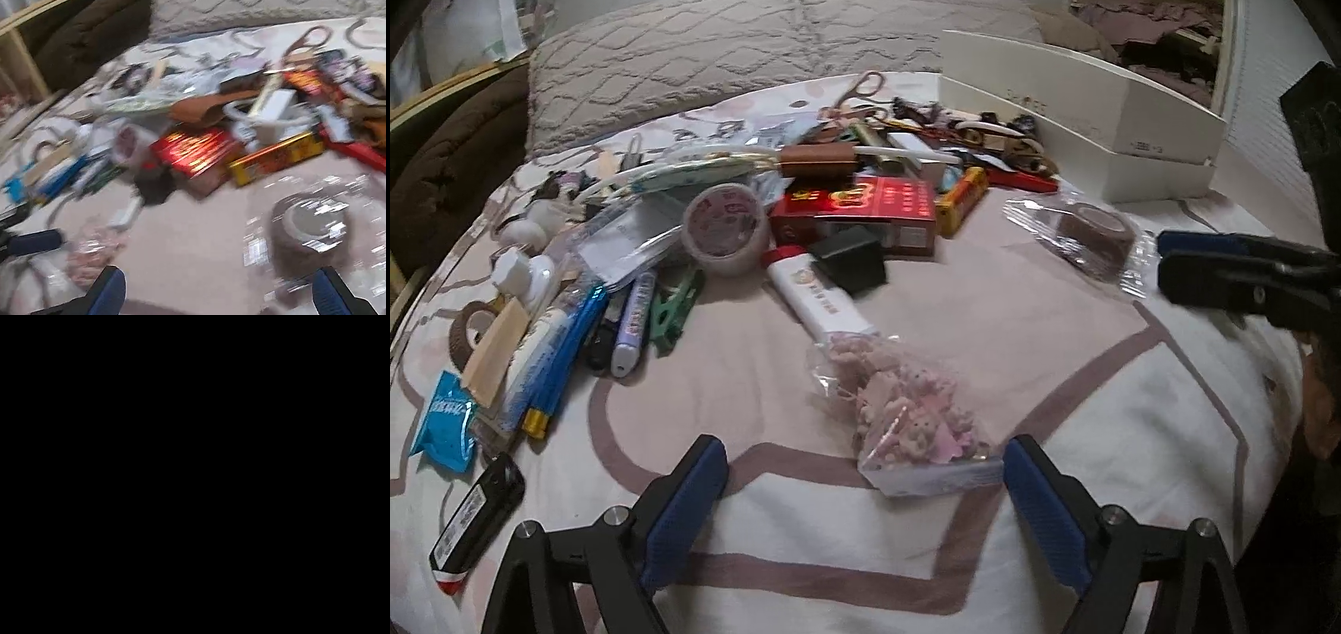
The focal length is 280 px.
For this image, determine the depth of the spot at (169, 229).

Roughly 8.1 inches from the viewpoint.

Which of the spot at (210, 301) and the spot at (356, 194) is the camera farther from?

It's the spot at (356, 194).

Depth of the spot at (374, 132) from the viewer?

Around 7.1 inches.

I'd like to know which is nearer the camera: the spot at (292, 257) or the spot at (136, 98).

It looks like the spot at (292, 257) is nearer.

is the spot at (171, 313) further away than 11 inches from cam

no

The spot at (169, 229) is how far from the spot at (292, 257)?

Around 3.8 inches.

